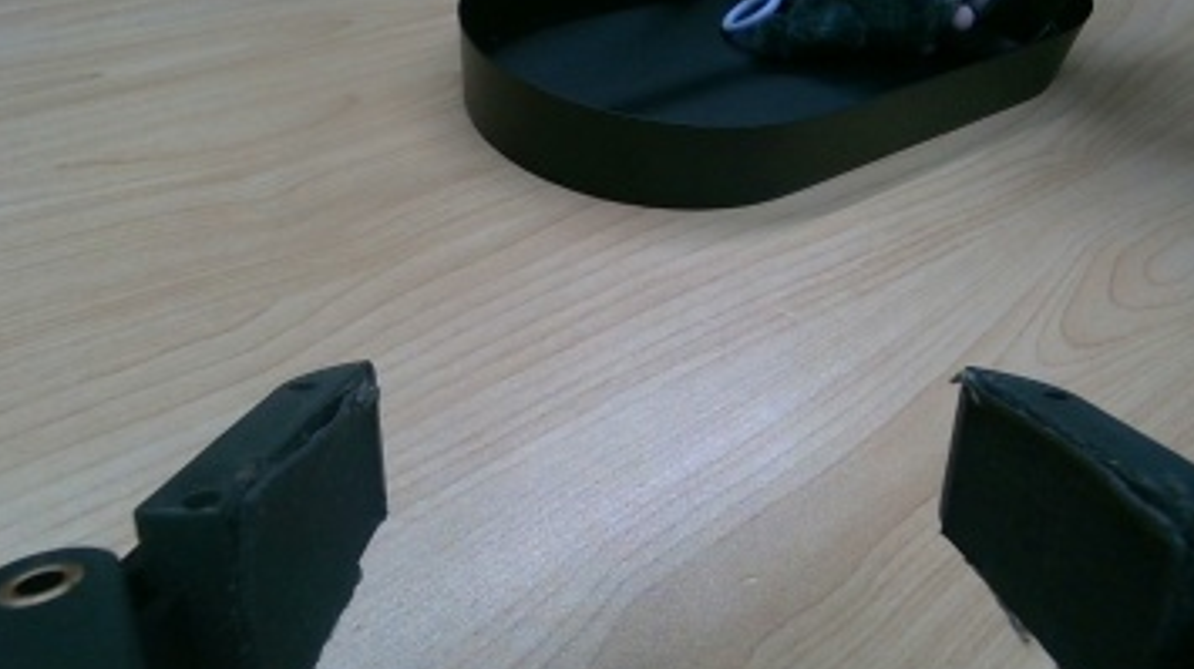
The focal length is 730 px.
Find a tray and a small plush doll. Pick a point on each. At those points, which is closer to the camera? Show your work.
Tray: pixel (704, 149), depth ≈ 22.5 cm
Small plush doll: pixel (852, 5), depth ≈ 30.9 cm
Depths: 22.5 < 30.9
Closer to the camera: tray
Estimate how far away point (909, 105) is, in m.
0.258
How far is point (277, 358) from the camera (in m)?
0.186
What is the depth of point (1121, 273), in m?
0.235
